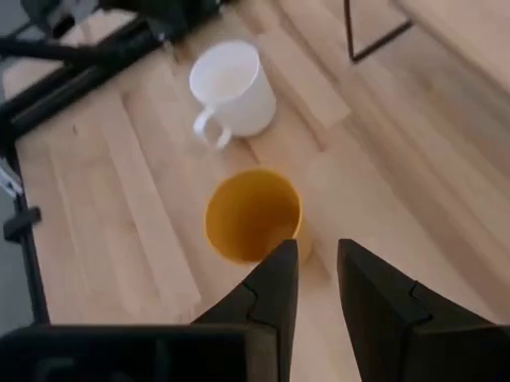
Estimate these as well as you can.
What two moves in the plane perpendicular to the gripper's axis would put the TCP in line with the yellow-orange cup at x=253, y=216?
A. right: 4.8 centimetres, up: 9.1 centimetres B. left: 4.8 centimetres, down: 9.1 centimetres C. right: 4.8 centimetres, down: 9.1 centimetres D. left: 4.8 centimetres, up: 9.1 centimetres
B. left: 4.8 centimetres, down: 9.1 centimetres
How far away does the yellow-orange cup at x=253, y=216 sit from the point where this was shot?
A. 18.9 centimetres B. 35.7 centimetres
B. 35.7 centimetres
